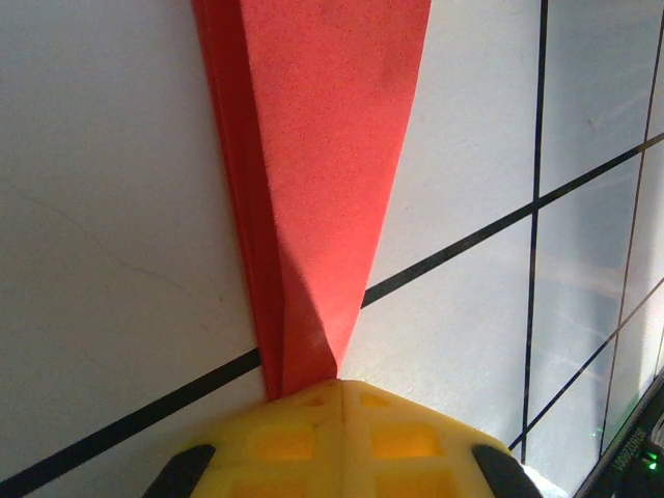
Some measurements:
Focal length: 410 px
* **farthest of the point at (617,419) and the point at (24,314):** point at (617,419)
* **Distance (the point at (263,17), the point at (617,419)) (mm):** 328
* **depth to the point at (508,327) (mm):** 142
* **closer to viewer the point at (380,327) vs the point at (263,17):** point at (263,17)
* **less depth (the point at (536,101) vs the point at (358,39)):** point at (358,39)
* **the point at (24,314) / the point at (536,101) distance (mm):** 134
